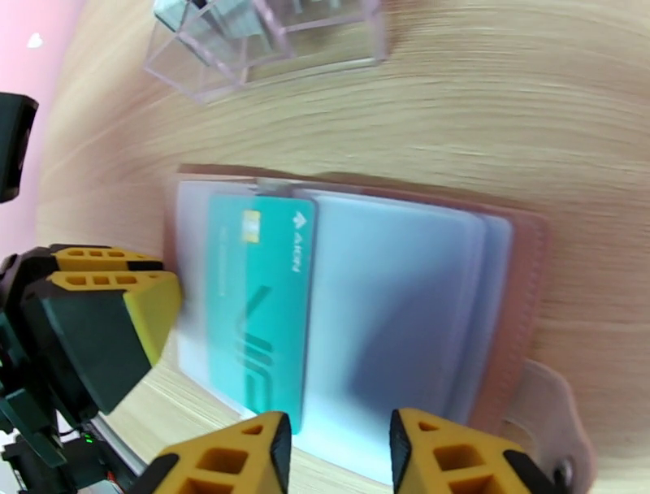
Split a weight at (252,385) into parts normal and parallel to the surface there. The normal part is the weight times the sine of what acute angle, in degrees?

88 deg

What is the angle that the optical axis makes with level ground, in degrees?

60 deg

